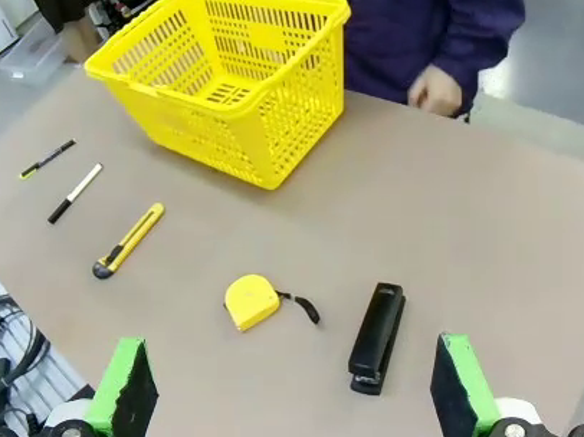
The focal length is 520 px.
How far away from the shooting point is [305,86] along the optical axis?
0.662 m

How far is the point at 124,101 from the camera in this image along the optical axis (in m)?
0.774

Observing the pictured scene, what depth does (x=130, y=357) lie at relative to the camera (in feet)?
0.407

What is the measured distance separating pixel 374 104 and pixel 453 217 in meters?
0.255

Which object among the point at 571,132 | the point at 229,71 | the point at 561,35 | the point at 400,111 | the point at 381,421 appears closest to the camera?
the point at 381,421

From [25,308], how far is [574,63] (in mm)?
2300

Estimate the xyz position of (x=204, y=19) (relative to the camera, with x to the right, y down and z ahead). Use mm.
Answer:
(-152, -346, 855)

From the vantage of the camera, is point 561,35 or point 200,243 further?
point 561,35

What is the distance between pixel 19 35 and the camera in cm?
362.9

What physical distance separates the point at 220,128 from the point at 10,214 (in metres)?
0.504

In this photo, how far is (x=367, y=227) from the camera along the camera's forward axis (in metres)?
0.660

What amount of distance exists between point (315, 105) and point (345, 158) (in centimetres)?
9.0

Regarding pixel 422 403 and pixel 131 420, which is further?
pixel 422 403

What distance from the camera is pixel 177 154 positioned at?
2.769 ft

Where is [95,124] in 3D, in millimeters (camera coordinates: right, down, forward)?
(-388, -183, 969)

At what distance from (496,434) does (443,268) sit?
0.527m

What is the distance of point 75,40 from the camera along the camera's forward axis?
7.807 feet

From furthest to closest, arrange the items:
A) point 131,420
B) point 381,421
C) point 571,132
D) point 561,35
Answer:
1. point 561,35
2. point 571,132
3. point 381,421
4. point 131,420

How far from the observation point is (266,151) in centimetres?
66.2

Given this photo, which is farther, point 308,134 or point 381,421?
point 308,134

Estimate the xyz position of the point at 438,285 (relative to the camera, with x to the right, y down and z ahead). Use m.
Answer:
(0.168, 0.078, 0.584)

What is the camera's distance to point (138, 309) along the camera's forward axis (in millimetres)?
668

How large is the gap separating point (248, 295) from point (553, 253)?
0.367 m
